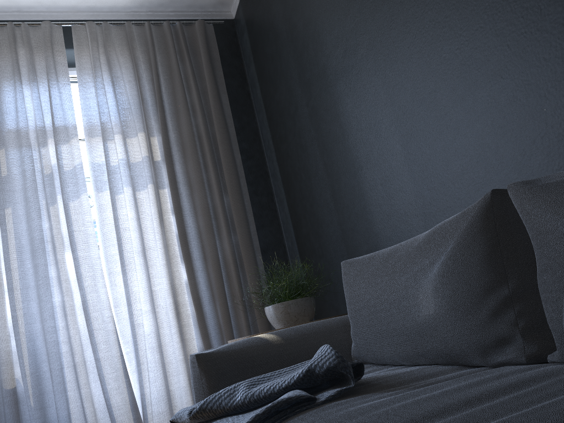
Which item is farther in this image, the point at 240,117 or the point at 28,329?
the point at 240,117

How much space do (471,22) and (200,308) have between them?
205 centimetres

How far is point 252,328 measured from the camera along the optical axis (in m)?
2.95

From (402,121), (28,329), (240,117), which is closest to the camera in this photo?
(402,121)

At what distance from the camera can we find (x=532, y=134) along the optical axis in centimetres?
132

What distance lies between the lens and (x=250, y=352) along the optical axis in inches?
68.0

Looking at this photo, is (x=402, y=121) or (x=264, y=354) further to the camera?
(x=402, y=121)

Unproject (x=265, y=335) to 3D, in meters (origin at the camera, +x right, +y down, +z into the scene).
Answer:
(-0.06, 0.44, 1.83)

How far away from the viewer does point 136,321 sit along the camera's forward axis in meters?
2.72

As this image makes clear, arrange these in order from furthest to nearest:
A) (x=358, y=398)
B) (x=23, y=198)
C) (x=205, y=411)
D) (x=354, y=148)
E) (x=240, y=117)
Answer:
(x=240, y=117) → (x=23, y=198) → (x=354, y=148) → (x=205, y=411) → (x=358, y=398)

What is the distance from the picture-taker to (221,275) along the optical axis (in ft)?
9.60

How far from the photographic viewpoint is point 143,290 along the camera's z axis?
2.82 m

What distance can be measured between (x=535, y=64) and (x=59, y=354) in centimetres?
250

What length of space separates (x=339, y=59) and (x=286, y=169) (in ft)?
3.26

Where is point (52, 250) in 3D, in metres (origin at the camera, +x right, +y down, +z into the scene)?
(-1.28, 0.17, 2.71)

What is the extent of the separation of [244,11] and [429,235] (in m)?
2.74

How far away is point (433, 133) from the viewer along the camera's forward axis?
5.62 feet

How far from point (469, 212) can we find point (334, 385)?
0.53 metres

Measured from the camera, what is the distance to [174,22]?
336 cm

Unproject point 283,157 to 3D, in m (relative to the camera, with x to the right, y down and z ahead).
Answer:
(0.01, -0.40, 3.14)

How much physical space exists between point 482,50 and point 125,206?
84.1 inches

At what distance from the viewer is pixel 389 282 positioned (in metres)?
1.40

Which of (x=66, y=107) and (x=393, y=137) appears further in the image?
(x=66, y=107)
